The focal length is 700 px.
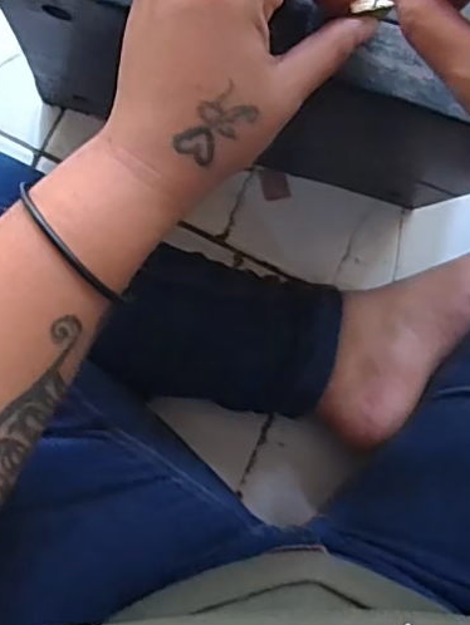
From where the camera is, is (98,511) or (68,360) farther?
(98,511)

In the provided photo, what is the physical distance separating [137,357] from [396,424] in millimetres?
170

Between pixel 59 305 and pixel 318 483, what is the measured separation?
299 mm

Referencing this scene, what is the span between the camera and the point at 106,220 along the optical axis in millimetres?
255

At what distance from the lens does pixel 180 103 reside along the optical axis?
24.9 cm

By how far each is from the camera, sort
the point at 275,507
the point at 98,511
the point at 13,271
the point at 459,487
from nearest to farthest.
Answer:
the point at 13,271, the point at 98,511, the point at 459,487, the point at 275,507

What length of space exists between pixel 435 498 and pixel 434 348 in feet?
0.341

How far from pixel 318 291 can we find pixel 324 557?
0.571 feet

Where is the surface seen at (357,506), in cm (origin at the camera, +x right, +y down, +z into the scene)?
(7.1, 11.1, 41.5)

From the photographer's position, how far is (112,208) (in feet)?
0.837

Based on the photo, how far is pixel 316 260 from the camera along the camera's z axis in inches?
20.18

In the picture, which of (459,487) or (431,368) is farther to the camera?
(431,368)

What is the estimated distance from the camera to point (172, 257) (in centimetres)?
43.8

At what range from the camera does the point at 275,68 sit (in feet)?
0.849

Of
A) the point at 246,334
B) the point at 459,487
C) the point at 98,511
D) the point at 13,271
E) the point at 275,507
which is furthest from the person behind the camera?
the point at 275,507

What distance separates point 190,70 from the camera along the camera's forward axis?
244 mm

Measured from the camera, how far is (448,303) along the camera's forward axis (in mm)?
462

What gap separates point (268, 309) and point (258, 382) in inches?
1.98

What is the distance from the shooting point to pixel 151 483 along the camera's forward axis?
14.78 inches

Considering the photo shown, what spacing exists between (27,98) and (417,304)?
30.3 centimetres

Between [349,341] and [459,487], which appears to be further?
[349,341]

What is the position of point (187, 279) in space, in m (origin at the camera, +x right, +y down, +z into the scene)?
(-0.030, -0.021, 0.443)

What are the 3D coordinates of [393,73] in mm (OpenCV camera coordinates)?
(70, -105, 300)
